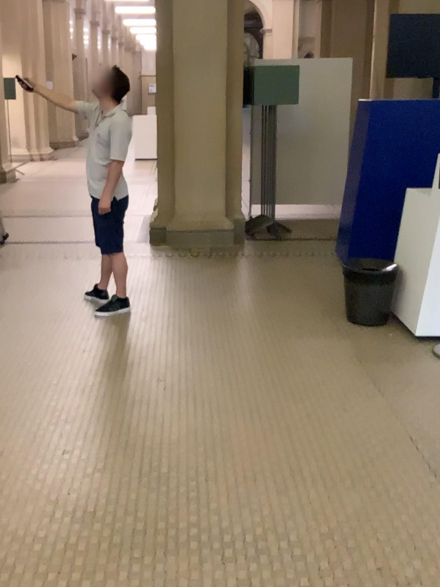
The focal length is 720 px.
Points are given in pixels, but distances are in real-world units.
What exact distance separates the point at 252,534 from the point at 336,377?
5.08ft

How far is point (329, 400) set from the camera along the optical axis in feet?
12.2

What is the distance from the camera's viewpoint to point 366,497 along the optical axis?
2861 mm

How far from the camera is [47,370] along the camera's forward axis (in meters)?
4.07

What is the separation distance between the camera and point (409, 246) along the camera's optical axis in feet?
15.9

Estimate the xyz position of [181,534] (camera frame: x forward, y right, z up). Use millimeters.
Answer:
(2616, -137, -861)

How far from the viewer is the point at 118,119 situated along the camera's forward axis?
473 cm

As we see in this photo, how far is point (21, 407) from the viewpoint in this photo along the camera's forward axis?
359 centimetres

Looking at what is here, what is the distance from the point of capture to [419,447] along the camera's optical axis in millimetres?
3259

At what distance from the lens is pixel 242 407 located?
364 centimetres

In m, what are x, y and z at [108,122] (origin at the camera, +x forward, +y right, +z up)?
(4.72, -0.75, 1.14)

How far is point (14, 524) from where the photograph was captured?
8.69ft

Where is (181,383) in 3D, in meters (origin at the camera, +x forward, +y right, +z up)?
(3.93, -0.21, -0.49)
